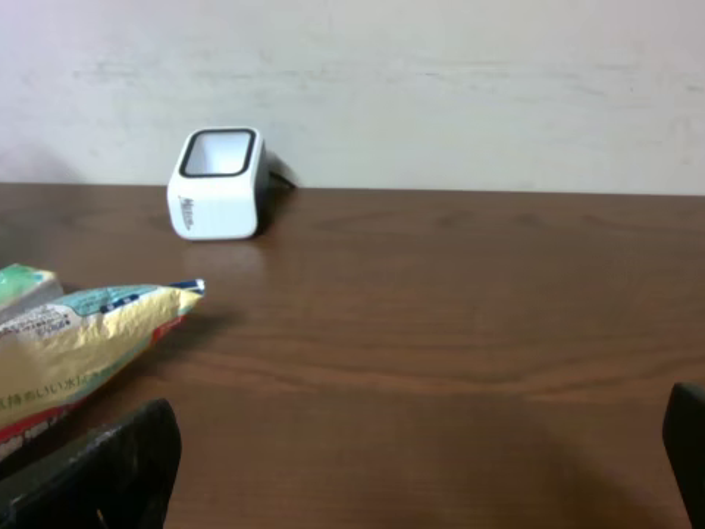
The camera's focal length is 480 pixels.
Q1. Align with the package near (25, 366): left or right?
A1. left

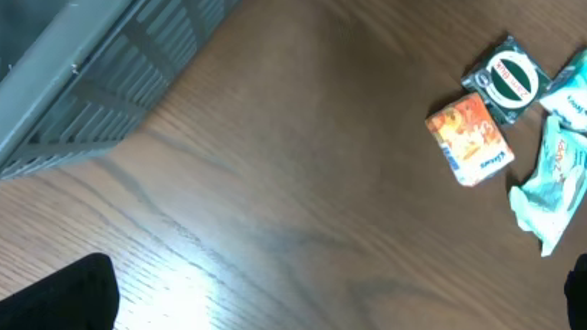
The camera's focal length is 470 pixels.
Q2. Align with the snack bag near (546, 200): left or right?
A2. right

